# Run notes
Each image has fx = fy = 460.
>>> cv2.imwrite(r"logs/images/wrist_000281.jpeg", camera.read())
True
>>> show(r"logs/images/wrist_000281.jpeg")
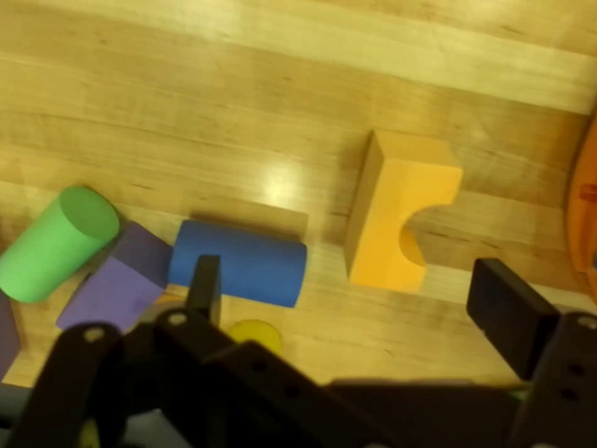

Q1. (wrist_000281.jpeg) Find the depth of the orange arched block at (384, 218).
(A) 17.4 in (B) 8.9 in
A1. B

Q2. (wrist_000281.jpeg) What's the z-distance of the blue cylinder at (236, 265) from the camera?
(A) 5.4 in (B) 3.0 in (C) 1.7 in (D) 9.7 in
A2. D

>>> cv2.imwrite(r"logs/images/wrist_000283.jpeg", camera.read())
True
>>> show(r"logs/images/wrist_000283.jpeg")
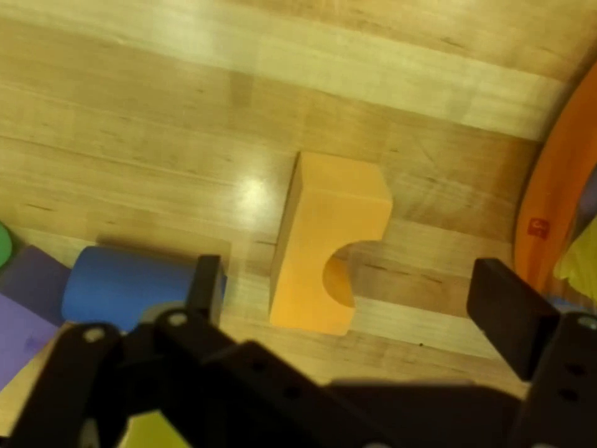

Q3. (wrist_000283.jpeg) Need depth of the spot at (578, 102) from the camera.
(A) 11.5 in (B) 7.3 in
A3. B

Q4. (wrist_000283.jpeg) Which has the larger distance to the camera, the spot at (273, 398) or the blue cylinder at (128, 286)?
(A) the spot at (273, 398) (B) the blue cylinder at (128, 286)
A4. B

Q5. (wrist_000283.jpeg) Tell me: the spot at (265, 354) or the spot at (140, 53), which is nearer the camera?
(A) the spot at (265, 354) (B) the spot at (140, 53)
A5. A

